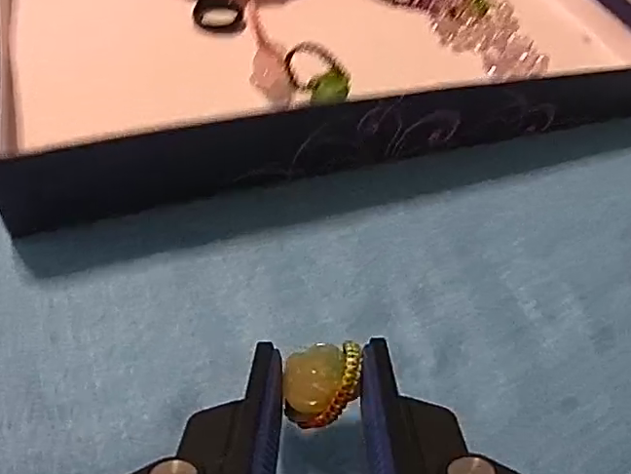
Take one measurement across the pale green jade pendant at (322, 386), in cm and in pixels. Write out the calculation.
Physical span: about 1.8 cm
Edge pixels: (322, 343), (322, 427)
Span in the image = 427 - 343 = 84 px
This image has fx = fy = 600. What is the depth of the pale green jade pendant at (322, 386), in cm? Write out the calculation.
Distance = focal length * physical span / span in the image = 600 * 1.8 / 84 = 12.9 cm
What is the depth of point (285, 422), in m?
0.138
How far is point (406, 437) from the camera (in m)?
0.090
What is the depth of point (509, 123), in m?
0.215
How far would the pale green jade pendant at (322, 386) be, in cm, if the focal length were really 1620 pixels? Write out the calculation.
Distance = focal length * physical span / span in the image = 1620 * 1.8 / 84 = 34.7 cm
